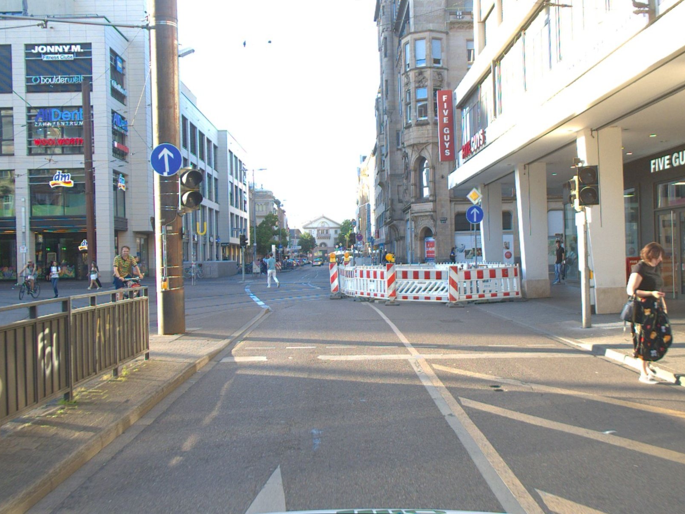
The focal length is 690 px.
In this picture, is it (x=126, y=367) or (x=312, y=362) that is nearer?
(x=126, y=367)

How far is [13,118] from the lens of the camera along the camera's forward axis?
5061cm

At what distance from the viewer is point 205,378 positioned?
883 cm

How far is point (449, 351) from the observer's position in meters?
10.9

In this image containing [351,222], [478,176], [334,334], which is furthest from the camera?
[351,222]

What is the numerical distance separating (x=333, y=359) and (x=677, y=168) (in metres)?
13.6

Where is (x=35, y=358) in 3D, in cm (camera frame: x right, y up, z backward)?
(-259, -82, -589)

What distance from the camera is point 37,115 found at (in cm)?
5092

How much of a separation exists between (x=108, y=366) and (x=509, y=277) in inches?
608

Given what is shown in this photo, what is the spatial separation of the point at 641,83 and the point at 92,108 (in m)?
46.6

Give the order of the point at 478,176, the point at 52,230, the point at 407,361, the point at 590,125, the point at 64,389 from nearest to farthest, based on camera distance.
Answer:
the point at 64,389
the point at 407,361
the point at 590,125
the point at 478,176
the point at 52,230

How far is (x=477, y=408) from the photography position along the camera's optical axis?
688 centimetres

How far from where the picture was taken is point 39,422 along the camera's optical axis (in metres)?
5.94

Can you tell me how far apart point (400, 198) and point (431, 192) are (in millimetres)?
11873

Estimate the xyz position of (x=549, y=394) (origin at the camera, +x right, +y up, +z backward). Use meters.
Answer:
(2.28, -1.44, -7.57)

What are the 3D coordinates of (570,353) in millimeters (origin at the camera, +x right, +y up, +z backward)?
(3513, -1412, -10594)

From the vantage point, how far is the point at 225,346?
11.8 meters

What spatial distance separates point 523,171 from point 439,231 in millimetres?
29446

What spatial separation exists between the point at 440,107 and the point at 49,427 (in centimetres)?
2502

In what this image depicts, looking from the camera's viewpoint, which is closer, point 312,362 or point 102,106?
point 312,362

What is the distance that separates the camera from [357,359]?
10.3 metres

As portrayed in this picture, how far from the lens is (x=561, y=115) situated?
586 inches

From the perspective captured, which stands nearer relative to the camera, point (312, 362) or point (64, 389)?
point (64, 389)
